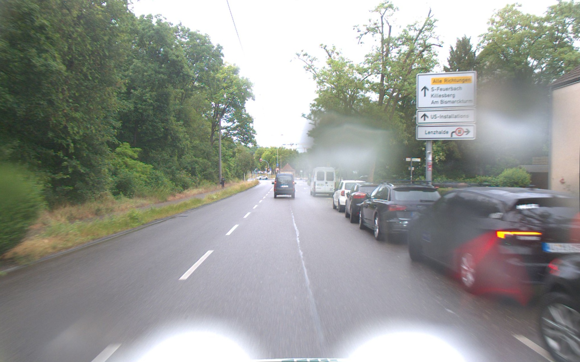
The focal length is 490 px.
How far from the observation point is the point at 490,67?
3864 centimetres

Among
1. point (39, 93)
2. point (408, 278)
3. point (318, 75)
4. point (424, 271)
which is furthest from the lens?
point (318, 75)

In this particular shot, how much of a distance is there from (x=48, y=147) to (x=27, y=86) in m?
7.12

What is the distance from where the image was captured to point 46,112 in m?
22.0

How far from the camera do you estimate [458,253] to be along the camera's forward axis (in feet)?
20.7

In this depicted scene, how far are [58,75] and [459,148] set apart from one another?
2828 centimetres

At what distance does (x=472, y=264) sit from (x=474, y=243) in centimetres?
62

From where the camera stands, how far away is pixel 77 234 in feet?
41.4

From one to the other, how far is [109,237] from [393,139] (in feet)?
81.9

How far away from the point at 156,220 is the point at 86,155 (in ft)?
28.9

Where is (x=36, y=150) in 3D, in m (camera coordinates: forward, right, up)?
(23.67, -12.56, 1.26)

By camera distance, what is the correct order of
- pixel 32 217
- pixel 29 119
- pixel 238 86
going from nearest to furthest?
1. pixel 32 217
2. pixel 29 119
3. pixel 238 86

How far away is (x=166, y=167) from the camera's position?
50117mm

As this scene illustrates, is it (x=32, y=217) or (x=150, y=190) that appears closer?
(x=32, y=217)

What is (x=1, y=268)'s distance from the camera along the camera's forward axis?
8.44 meters

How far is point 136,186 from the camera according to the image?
34911mm

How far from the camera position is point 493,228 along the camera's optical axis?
6.19m

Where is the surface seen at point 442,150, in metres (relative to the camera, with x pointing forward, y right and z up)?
(37.10, 11.26, 1.99)

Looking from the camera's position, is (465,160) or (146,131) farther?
(146,131)

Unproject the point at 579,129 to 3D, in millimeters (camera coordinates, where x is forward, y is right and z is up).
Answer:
(24293, 14171, 2296)

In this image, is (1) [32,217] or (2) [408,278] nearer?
(2) [408,278]

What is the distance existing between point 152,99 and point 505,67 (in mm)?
28012

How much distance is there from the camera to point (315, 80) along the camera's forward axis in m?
33.0
